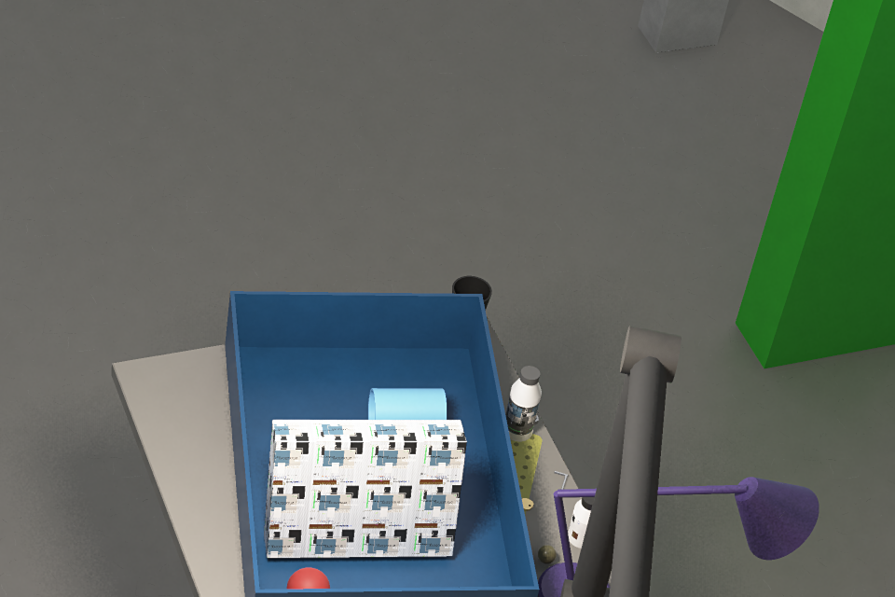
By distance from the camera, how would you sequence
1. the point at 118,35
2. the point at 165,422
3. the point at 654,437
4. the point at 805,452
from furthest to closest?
the point at 118,35 > the point at 805,452 > the point at 165,422 > the point at 654,437

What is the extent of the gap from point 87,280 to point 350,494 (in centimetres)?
166.4

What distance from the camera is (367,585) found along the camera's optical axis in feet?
11.205

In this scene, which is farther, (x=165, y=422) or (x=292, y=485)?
(x=165, y=422)

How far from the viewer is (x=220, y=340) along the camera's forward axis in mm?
4815

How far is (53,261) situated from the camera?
4.916 m

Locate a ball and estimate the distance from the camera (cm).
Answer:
[546,554], 347.6 cm

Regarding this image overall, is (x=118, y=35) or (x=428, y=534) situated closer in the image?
(x=428, y=534)

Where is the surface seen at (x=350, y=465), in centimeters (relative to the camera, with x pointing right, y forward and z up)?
(-13.9, 334.9, -23.8)

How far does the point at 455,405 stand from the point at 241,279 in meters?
1.344

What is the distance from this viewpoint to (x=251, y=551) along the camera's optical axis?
129.51 inches

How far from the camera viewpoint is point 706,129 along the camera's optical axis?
5.538 m

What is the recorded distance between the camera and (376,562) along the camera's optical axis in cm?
344.9

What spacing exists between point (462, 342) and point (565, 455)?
0.975 metres

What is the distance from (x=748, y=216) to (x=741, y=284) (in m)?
0.234

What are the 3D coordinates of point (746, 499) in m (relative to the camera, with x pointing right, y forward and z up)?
(0.416, 3.269, -0.280)

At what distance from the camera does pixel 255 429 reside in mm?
3609

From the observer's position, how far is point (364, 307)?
3.706 metres
